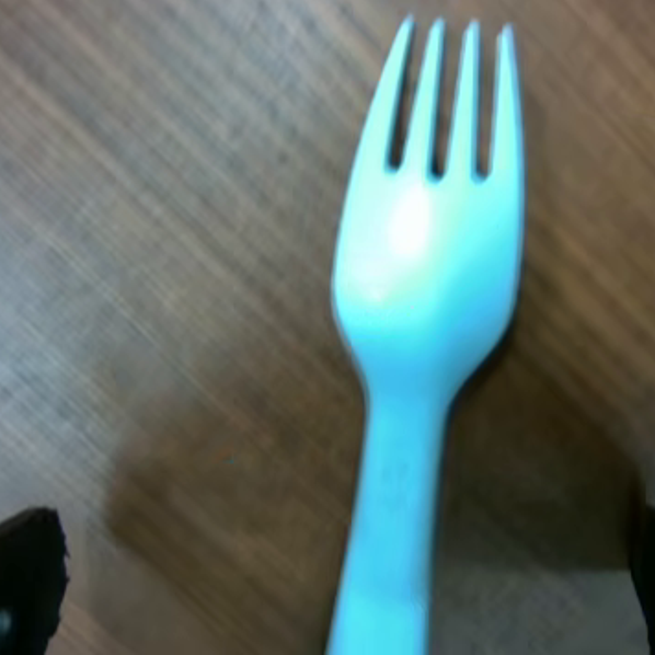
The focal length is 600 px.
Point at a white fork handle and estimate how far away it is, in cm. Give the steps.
Location: (381, 606)
Edges: (352, 525), (433, 532)
Size in pixels = √((433 - 352)² + (532 - 525)²) = 81 px
Real size ≈ 1.3 cm
Distance = focal length × real size / size in pixels = 600 × 1.3 / 81 = 9.6 cm
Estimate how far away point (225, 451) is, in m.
0.103
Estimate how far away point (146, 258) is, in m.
0.100
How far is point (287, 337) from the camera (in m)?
0.099
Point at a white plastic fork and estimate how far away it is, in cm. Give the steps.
Location: (431, 229)
Edges: (343, 333), (493, 346)
Size in pixels = √((493 - 343)² + (346 - 333)²) = 151 px
Real size ≈ 2.2 cm
Distance = focal length × real size / size in pixels = 600 × 2.2 / 151 = 8.7 cm
